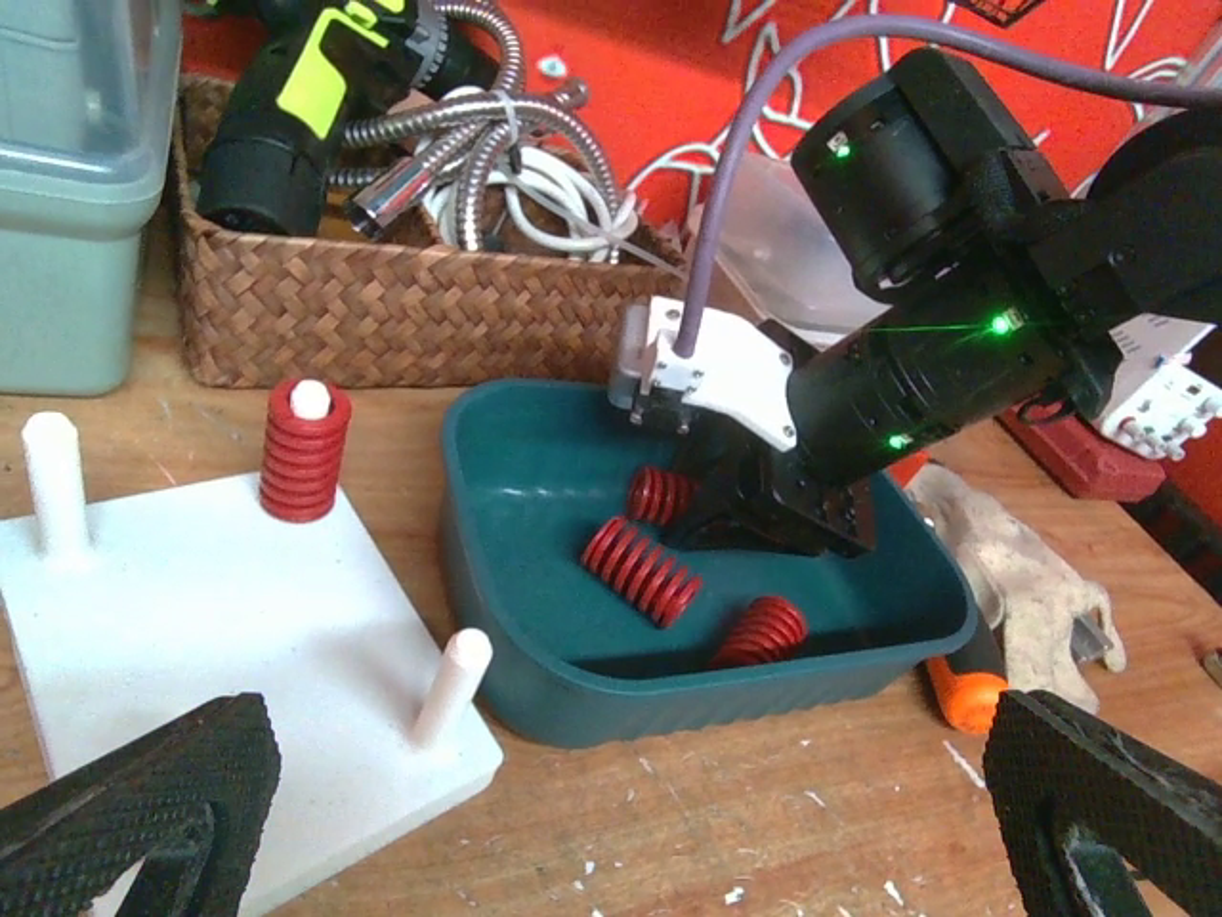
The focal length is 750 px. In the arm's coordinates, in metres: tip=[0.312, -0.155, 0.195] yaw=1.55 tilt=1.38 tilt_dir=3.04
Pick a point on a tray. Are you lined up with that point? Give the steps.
Tray: pixel (669, 698)
Going straight down, the gripper lands: below the image
Offset right in the image ≈ 0.062 m
Offset up in the image ≈ 0.101 m
Image right, in the arm's axes = (cos(yaw), sin(yaw)) = (cos(1.55), sin(1.55)) = (0.021, 1.000)
Image up, in the arm's axes = (-sin(yaw), cos(yaw)) = (-1.000, 0.021)
Move = offset right · image right + offset up · image up = 0.062 · (0.021, 1.000) + 0.101 · (-1.000, 0.021) = (-0.100, 0.064) m
Target = tip + move = (0.312, -0.155) + (-0.100, 0.064) = (0.212, -0.091) m
Distance to move = √((-0.100)² + 0.064²) = 0.119 m
Lined up (within 0.02 m)? 0.119 ≥ 0.02, so no
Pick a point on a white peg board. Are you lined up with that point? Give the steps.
White peg board: pixel (210, 631)
Going straight down, the gripper lands: below the image
Offset right in the image ≈ -0.094 m
Offset up in the image ≈ 0.113 m
Image right, in the arm's axes = (cos(yaw), sin(yaw)) = (cos(1.55), sin(1.55)) = (0.021, 1.000)
Image up, in the arm's axes = (-sin(yaw), cos(yaw)) = (-1.000, 0.021)
Move = offset right · image right + offset up · image up = -0.094 · (0.021, 1.000) + 0.113 · (-1.000, 0.021) = (-0.115, -0.092) m
Target = tip + move = (0.312, -0.155) + (-0.115, -0.092) = (0.197, -0.247) m
Distance to move = √((-0.115)² + (-0.092)²) = 0.147 m
Lined up (within 0.02 m)? 0.147 ≥ 0.02, so no
